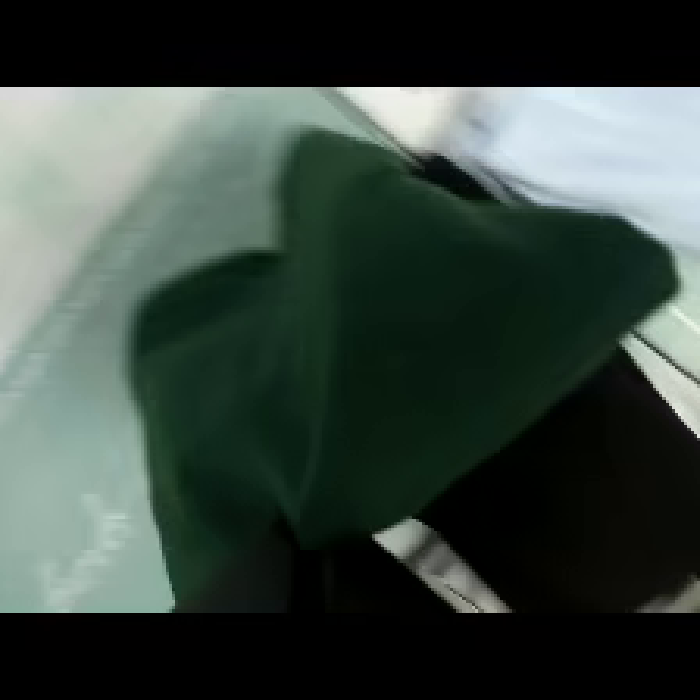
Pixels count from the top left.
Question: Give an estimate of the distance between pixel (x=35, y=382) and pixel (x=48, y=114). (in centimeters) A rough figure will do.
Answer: It comes to 20 cm.

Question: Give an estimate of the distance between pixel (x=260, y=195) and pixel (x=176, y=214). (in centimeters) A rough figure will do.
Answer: It comes to 6 cm.

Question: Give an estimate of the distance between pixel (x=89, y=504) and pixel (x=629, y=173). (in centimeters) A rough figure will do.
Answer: It comes to 45 cm.

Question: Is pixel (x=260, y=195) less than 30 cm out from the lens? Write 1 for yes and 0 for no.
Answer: 0

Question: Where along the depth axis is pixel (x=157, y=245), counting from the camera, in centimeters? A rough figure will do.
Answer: Around 52 cm.

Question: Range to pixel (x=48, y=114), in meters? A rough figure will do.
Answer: That's 0.52 m.

